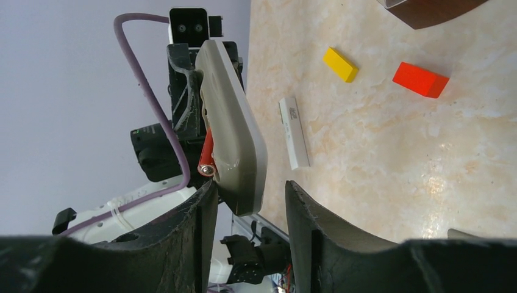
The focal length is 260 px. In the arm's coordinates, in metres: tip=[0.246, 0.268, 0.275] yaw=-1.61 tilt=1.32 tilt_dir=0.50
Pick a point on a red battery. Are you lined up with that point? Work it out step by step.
Red battery: pixel (207, 169)
Where the gripper would land, going straight down: (483, 181)
Gap right in the picture ≈ -0.002 m
Gap up in the picture ≈ 0.009 m
Picture right, in the arm's axes = (cos(yaw), sin(yaw)) = (cos(-1.61), sin(-1.61)) = (-0.039, -0.999)
Picture up, in the arm's axes = (-sin(yaw), cos(yaw)) = (0.999, -0.039)
Move = gap right × picture right + gap up × picture up = -0.002 × (-0.039, -0.999) + 0.009 × (0.999, -0.039) = (0.009, 0.002) m
Target = tip + move = (0.246, 0.268) + (0.009, 0.002) = (0.255, 0.270) m
Distance to move = √(0.009² + 0.002²) = 0.009 m
Lined up (within 0.02 m)? 0.009 < 0.02, so yes
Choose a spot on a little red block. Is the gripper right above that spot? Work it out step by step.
Little red block: pixel (419, 79)
Where the gripper would land, going straight down: (483, 181)
Gap right in the picture ≈ -0.040 m
Gap up in the picture ≈ 0.117 m
Picture right, in the arm's axes = (cos(yaw), sin(yaw)) = (cos(-1.61), sin(-1.61)) = (-0.039, -0.999)
Picture up, in the arm's axes = (-sin(yaw), cos(yaw)) = (0.999, -0.039)
Move = gap right × picture right + gap up × picture up = -0.040 × (-0.039, -0.999) + 0.117 × (0.999, -0.039) = (0.118, 0.035) m
Target = tip + move = (0.246, 0.268) + (0.118, 0.035) = (0.364, 0.303) m
Distance to move = √(0.118² + 0.035²) = 0.123 m
Lined up (within 0.02 m)? 0.123 ≥ 0.02, so no
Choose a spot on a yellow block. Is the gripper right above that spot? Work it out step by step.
Yellow block: pixel (343, 67)
Where the gripper would land, going straight down: (483, 181)
Gap right in the picture ≈ -0.163 m
Gap up in the picture ≈ 0.179 m
Picture right, in the arm's axes = (cos(yaw), sin(yaw)) = (cos(-1.61), sin(-1.61)) = (-0.039, -0.999)
Picture up, in the arm's axes = (-sin(yaw), cos(yaw)) = (0.999, -0.039)
Move = gap right × picture right + gap up × picture up = -0.163 × (-0.039, -0.999) + 0.179 × (0.999, -0.039) = (0.185, 0.156) m
Target = tip + move = (0.246, 0.268) + (0.185, 0.156) = (0.431, 0.424) m
Distance to move = √(0.185² + 0.156²) = 0.242 m
Lined up (within 0.02 m)? 0.242 ≥ 0.02, so no
